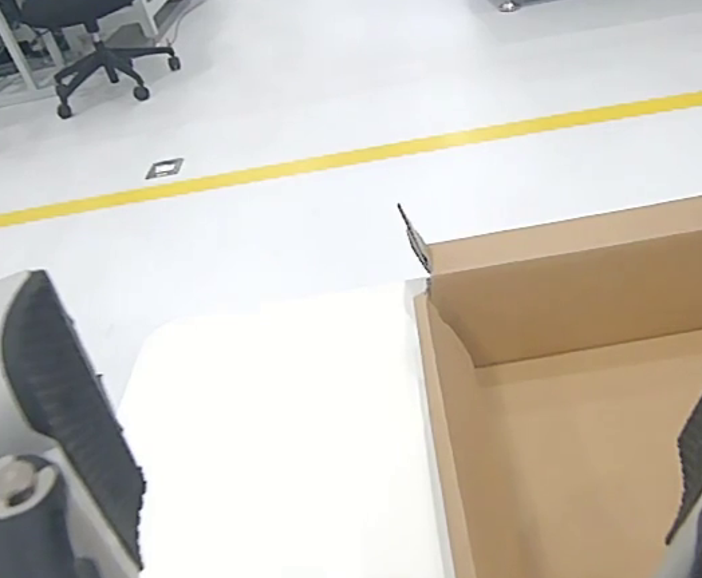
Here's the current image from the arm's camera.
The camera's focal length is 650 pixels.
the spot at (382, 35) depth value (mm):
2902
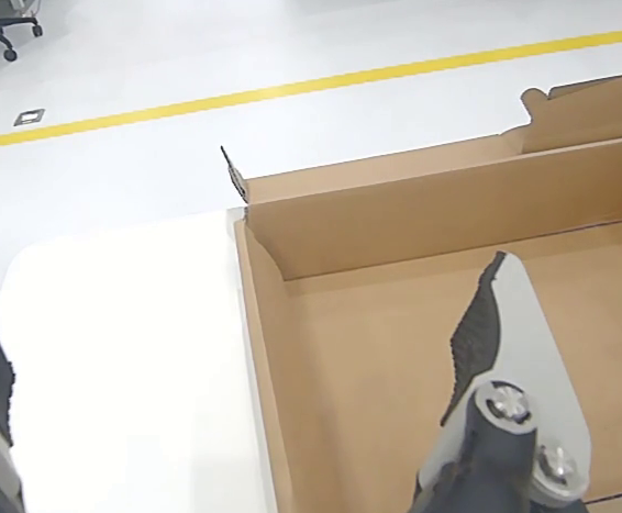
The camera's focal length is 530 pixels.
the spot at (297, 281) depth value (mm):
408
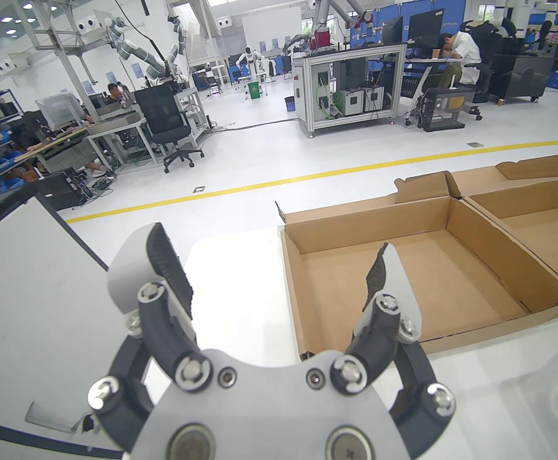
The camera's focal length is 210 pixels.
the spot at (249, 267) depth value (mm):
415
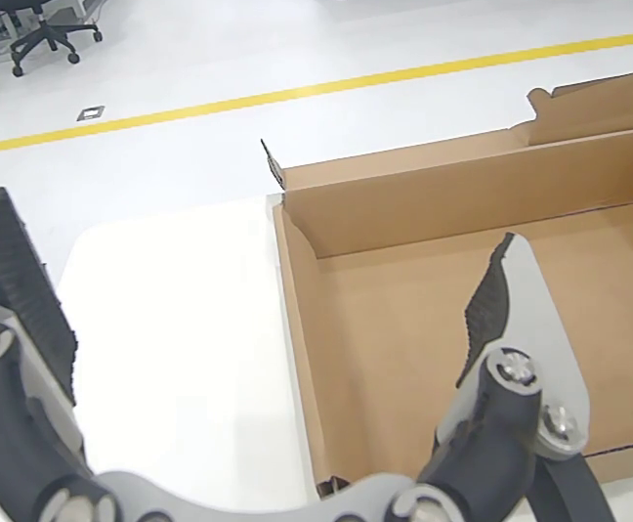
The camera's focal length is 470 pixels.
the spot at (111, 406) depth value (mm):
340
